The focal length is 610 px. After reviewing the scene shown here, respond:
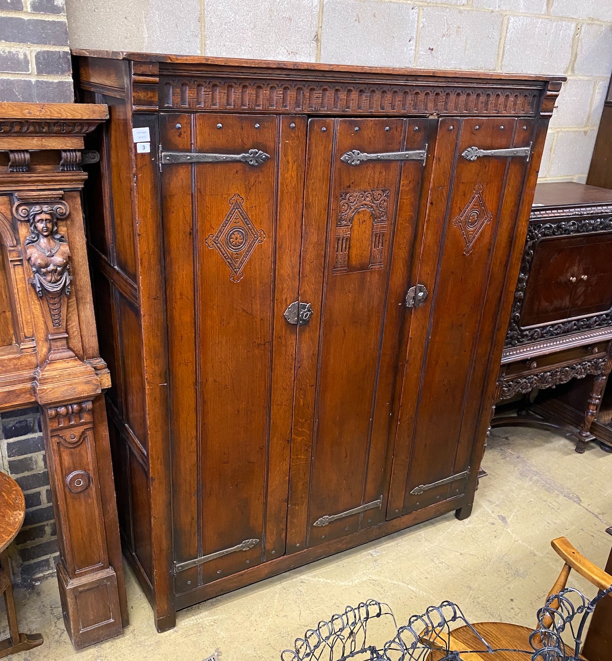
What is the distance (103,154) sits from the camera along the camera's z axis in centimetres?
173

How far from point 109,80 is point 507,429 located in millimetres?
2800

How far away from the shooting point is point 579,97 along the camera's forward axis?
3.13 meters

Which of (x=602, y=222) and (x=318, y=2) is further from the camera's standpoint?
(x=602, y=222)

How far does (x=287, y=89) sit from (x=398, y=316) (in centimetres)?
84

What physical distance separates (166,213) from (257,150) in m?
0.30

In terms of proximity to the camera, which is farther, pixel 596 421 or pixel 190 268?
pixel 596 421

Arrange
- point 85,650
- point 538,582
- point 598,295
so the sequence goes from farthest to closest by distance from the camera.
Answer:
point 598,295 → point 538,582 → point 85,650

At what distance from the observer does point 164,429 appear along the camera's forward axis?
1807 mm

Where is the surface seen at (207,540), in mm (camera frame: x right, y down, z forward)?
(-330, 702, 2047)

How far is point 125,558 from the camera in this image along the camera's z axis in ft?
7.82

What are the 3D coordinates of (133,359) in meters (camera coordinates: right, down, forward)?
(-0.52, 0.09, 1.83)

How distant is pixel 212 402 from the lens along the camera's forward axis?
1873mm

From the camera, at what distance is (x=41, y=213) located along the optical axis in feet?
5.24

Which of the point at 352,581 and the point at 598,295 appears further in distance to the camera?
the point at 598,295

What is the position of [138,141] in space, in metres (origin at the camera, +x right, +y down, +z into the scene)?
(-0.41, -0.46, 1.48)

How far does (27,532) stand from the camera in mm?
2209

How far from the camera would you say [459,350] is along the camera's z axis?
2.30 m

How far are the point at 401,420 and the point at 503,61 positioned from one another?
1776 millimetres

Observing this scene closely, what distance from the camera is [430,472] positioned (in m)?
2.48

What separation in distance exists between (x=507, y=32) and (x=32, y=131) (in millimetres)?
2217

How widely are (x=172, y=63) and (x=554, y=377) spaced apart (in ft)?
7.59

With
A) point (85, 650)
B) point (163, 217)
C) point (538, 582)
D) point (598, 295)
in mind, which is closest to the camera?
point (163, 217)
